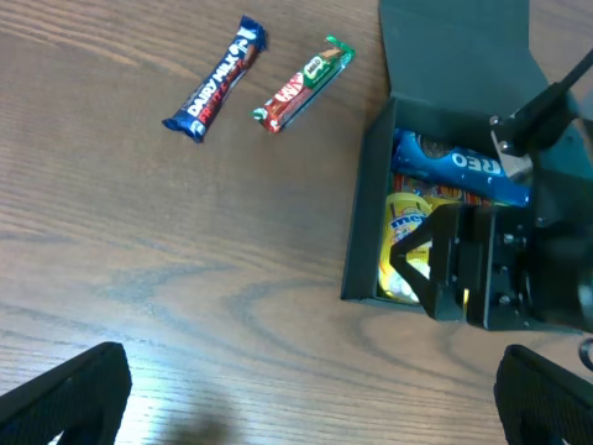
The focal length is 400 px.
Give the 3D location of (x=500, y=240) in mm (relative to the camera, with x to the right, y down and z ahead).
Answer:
(105, 9, 202)

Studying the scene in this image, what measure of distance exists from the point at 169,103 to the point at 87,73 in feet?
0.271

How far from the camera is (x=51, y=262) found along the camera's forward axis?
35.4 cm

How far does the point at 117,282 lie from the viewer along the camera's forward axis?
0.360 meters

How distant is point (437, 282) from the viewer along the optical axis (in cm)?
22.0

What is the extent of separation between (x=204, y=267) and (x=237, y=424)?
0.465ft

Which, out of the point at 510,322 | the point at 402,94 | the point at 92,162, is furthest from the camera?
the point at 92,162

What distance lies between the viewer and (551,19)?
0.506 metres

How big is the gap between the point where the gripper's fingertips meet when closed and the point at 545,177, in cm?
19.7

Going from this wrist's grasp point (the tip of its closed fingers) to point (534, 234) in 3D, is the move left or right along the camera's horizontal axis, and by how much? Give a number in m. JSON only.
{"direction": "right", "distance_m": 0.126}

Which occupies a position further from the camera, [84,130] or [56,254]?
[84,130]

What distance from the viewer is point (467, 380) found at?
1.292ft

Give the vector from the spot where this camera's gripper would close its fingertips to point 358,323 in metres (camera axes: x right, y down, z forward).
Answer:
(0.059, 0.064, 0.293)

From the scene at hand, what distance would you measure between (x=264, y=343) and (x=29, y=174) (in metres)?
0.262

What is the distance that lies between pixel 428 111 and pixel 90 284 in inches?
13.37

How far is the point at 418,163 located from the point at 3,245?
38.0 centimetres

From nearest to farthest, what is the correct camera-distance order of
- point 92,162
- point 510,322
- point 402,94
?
point 510,322 < point 402,94 < point 92,162

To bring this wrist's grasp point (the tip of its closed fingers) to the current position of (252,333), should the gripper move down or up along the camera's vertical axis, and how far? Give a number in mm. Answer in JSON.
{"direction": "down", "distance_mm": 68}

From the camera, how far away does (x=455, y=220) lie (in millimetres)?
215

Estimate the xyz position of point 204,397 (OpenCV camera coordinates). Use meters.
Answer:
(-0.080, 0.153, 0.353)

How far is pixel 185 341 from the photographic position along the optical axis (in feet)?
1.178

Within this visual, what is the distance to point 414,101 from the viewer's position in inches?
13.96

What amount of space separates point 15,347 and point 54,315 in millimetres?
38

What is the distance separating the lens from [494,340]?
0.407 metres

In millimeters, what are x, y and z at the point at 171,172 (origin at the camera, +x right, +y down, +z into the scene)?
(-119, -48, 387)

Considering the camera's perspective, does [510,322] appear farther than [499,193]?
No

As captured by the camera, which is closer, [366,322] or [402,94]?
[402,94]
